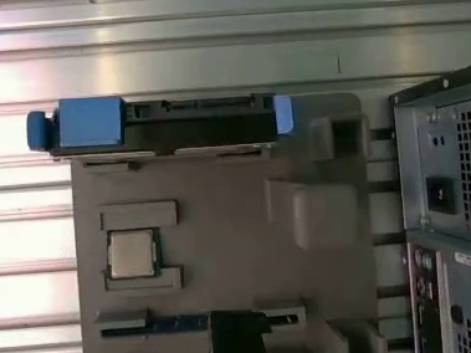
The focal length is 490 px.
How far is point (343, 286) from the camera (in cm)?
36.2
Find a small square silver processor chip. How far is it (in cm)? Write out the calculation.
Location: (133, 249)
Endpoints: (108, 255), (155, 252)
Size in pixels = √((155 - 108)² + (255 - 252)²) = 47 px
Physical size ≈ 3.3 cm
Distance from the camera = focal length · physical size / size in pixels = 490 · 3.3 / 47 = 34.4 cm
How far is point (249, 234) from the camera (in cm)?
36.1
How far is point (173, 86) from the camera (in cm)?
37.2
